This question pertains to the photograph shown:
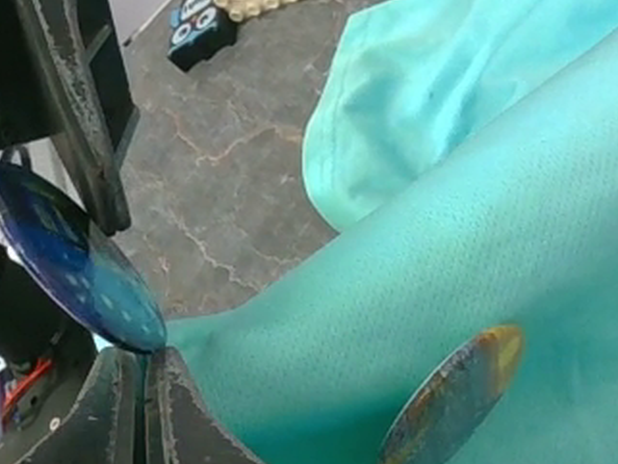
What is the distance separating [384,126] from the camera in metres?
0.418

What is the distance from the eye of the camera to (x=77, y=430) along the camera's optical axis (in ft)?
0.324

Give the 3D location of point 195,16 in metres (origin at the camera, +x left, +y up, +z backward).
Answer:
(0.080, 0.150, -0.583)

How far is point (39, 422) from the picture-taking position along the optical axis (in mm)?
482

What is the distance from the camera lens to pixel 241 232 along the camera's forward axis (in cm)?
46.7

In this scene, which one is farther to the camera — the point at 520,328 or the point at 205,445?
the point at 520,328

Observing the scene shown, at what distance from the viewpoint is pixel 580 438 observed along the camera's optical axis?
27.9cm

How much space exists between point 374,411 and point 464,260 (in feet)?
0.156

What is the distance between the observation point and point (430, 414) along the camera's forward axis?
0.236 metres

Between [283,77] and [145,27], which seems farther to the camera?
[145,27]

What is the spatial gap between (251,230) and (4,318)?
15.5 centimetres

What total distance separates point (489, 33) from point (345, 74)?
8.3 cm

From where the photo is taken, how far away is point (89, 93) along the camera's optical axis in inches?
5.98

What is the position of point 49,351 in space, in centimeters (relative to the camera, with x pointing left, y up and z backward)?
(15.9, -7.3, -49.2)

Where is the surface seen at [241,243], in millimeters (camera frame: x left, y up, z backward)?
(38, -7, -462)

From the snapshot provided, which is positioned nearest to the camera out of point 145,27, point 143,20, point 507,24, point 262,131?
point 507,24

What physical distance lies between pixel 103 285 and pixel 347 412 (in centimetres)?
10.7

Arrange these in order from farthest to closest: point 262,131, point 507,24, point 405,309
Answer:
point 262,131, point 507,24, point 405,309

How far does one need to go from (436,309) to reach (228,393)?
0.061 meters

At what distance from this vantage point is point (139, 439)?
0.325 feet

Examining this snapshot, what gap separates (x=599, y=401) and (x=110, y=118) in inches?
6.99

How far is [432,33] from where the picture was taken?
42.3cm

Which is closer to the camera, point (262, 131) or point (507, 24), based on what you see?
point (507, 24)
